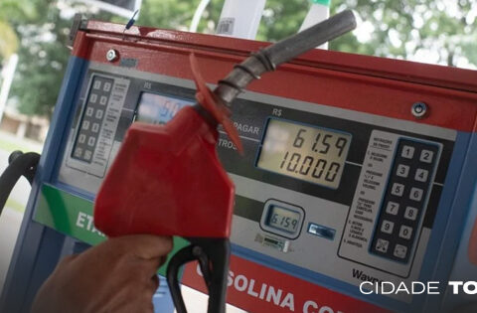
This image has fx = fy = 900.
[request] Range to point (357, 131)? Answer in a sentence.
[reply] The depth of point (357, 131) is 1.21 meters.
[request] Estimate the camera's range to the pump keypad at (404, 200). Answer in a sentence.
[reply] From where the picture was taken, the pump keypad at (404, 200) is about 1.16 meters away.
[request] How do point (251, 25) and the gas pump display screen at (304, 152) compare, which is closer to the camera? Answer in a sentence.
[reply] The nearer to the camera, of point (251, 25) and the gas pump display screen at (304, 152), is the gas pump display screen at (304, 152).
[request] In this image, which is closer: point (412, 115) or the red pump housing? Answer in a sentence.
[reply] Of point (412, 115) and the red pump housing, nearest the camera position is the red pump housing.
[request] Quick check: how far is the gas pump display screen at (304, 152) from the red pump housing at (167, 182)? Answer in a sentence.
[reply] The distance separating the gas pump display screen at (304, 152) and the red pump housing at (167, 182) is roughly 0.31 meters.
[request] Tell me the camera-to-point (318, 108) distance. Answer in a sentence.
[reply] The camera is separated from point (318, 108) by 1.25 meters.
